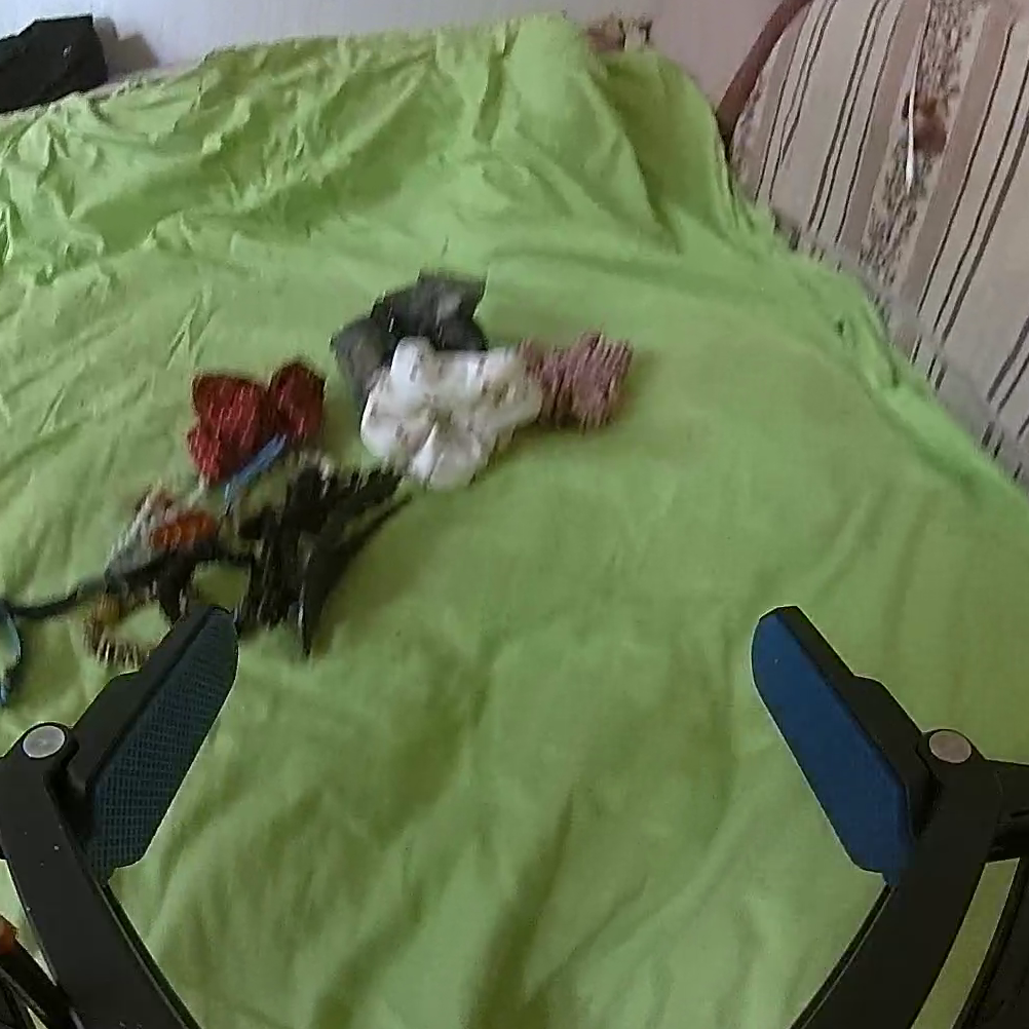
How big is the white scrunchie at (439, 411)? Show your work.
True size ≈ 7.3 cm
Opposite edges: (409, 475), (483, 352)
Apparent size = √((483 - 409)² + (475 - 352)²) = 144 px
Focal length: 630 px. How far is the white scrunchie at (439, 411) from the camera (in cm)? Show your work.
Distance from the camera = focal length · true size / apparent size = 630 · 7.3 / 144 = 31.9 cm
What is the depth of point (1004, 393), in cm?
29.3
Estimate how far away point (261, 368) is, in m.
0.42
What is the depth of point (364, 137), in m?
0.55
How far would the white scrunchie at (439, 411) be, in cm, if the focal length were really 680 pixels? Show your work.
Distance from the camera = focal length · true size / apparent size = 680 · 7.3 / 144 = 34.5 cm
